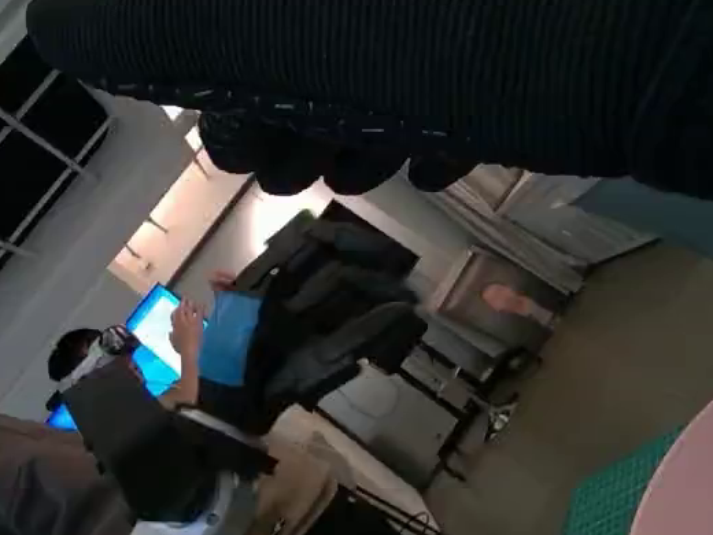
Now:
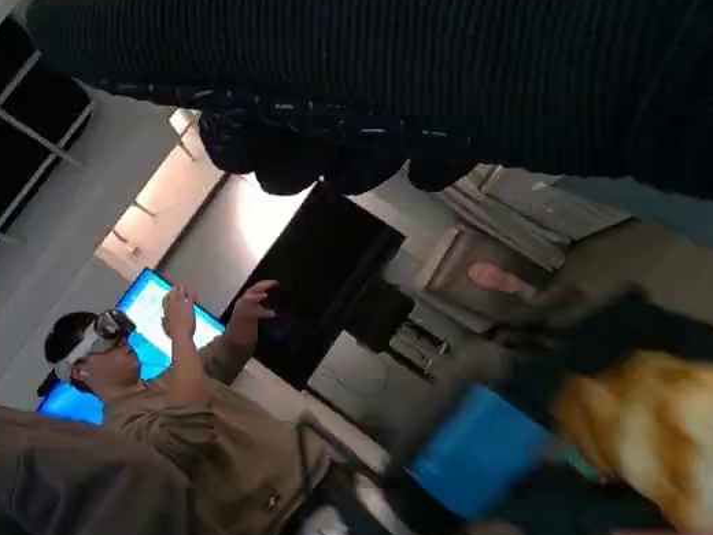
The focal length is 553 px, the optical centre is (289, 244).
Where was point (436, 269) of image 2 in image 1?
[450, 291]
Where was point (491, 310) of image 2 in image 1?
[505, 333]
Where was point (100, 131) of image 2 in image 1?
[117, 146]
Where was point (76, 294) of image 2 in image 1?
[87, 308]
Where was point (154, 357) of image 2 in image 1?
[161, 374]
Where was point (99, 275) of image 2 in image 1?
[111, 289]
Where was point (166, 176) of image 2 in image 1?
[181, 193]
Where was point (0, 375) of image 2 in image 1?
[10, 387]
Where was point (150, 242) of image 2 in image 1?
[163, 258]
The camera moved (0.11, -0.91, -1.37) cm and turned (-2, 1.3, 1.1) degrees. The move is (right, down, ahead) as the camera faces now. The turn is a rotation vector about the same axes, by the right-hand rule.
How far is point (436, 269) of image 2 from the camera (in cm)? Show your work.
In image 1: (450, 291)
Lens distortion: small
Without the rotation = (450, 291) rotated by (2, -1.3, -1.1) degrees = (437, 268)
Shift in x = 437 − 436 = 1 px, too small to triangulate
Depth ≈ 357.7 cm
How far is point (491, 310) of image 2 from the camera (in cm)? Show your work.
In image 1: (505, 333)
Lens distortion: small
Without the rotation = (505, 333) rotated by (2, -1.3, -1.1) degrees = (491, 309)
Shift in y = 309 − 310 = -1 px, too small to triangulate
Depth ≈ 346.4 cm
